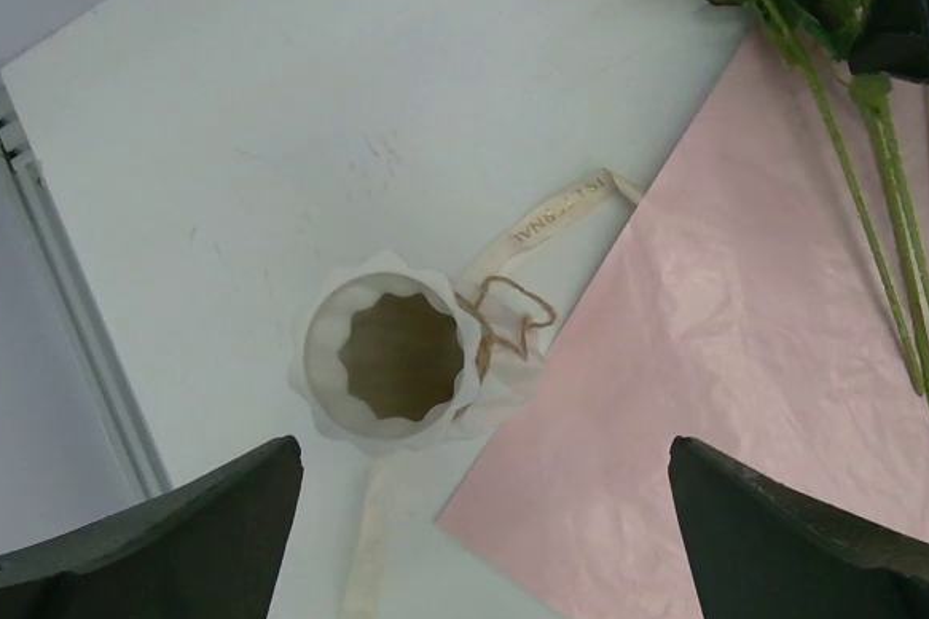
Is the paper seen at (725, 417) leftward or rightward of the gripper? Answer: right
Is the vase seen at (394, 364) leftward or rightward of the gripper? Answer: left
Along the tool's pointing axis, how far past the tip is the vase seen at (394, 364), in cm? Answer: 7.9 centimeters
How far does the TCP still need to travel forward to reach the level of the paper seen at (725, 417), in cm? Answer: 16.5 centimeters
